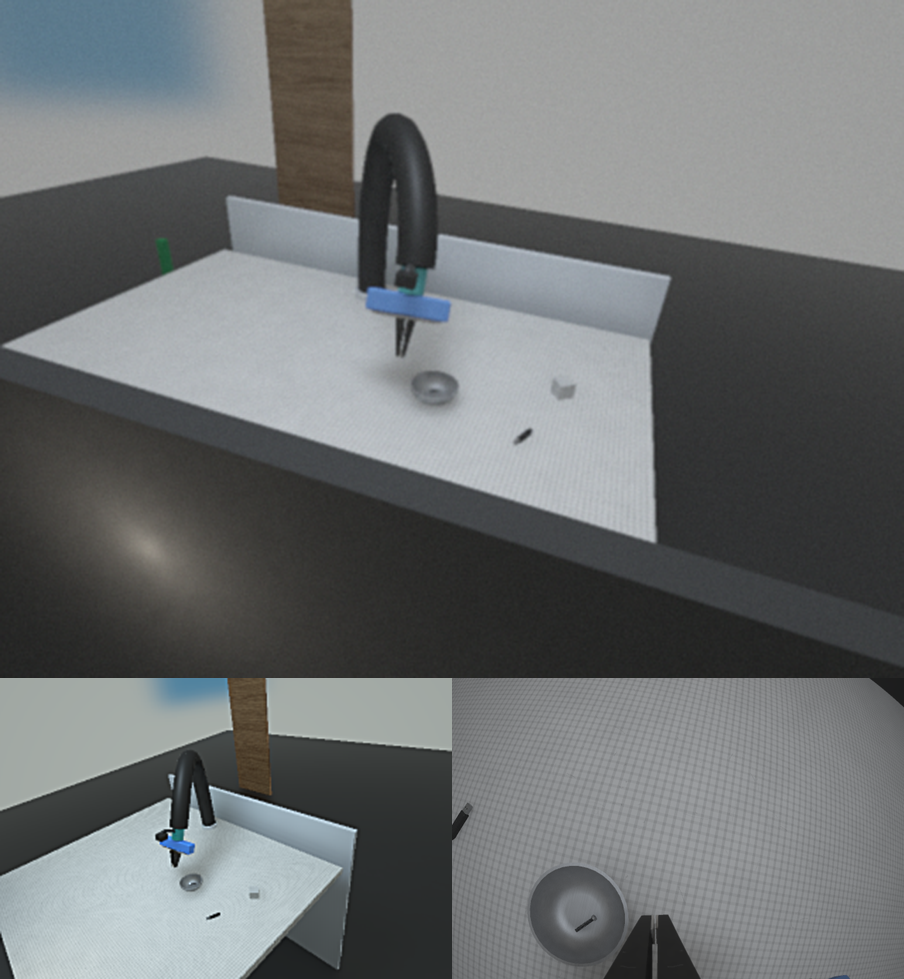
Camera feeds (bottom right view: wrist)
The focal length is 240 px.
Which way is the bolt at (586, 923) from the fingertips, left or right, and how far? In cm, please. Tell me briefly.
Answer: Just about 6.9 cm left.
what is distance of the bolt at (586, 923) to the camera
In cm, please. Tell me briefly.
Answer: 21.4 cm or so.
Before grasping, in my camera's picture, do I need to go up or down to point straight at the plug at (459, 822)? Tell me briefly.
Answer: Up, in the image.
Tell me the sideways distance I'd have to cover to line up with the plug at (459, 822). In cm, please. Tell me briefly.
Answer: It's 23.8 cm left.
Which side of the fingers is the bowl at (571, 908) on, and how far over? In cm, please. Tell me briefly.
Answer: 8.5 cm left.
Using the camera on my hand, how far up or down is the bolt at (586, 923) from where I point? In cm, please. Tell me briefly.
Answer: Approximately 4.4 cm down.
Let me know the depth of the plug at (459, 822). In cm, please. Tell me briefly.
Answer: Roughly 21.3 cm from the viewpoint.
